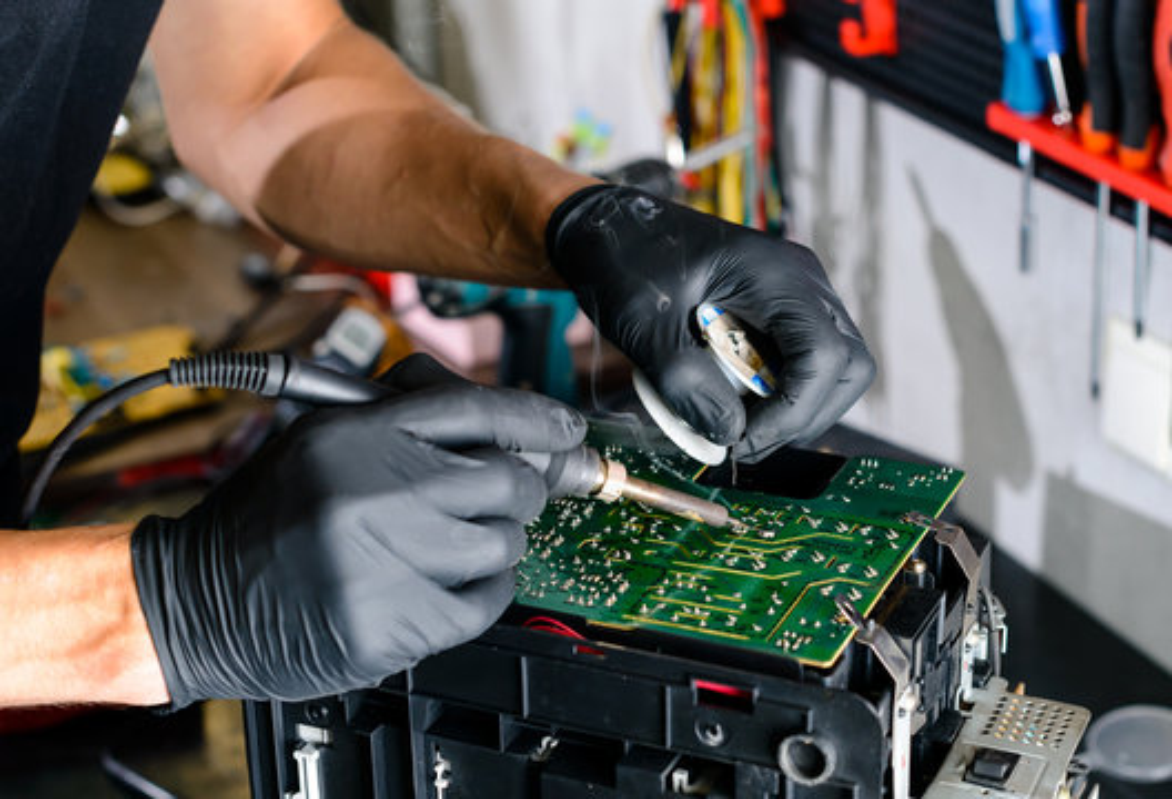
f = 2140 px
Q: If I drew a straight line from the glove cuff at (156, 602) to the green circuit board at (726, 562), how long would it be (mm)?
A: Approximately 227 mm.
Q: Is the glove cuff at (156, 602) out past 2000 mm from the camera?
A: No.
Q: Camera-to-soldering iron at (349, 387) range (mm)?
A: Approximately 841 mm.
Q: Find the distance between the black nitrile glove at (349, 544) and the camera. (Unit: mm)
A: Approximately 786 mm.
Q: What is the distance between the camera and the green circuit board at (726, 562) (mm)?
A: Approximately 867 mm.
Q: What's the distance to the spot at (926, 562) from the camera position (mm)?
A: Approximately 900 mm.
